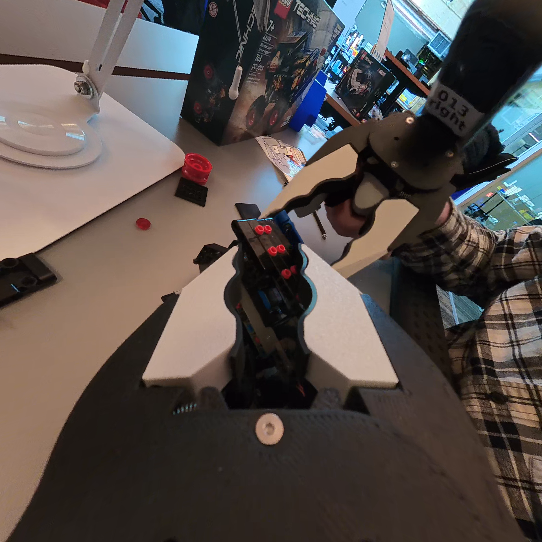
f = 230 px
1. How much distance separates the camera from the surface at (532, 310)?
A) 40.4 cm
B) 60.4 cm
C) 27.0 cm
C) 27.0 cm
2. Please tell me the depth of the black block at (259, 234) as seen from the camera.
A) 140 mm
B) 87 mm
A) 140 mm
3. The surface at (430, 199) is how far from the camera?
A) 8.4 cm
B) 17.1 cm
B) 17.1 cm
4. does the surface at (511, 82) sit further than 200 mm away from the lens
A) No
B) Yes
A) No
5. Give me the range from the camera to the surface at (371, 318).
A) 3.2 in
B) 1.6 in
A) 3.2 in
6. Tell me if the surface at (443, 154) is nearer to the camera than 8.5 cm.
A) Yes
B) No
B) No
